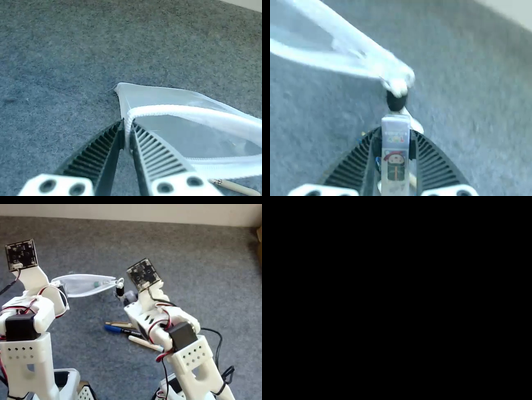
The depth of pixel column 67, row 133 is 286 millimetres.
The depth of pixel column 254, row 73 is 356 millimetres.
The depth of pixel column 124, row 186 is 271 millimetres.
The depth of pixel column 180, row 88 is 330 millimetres.
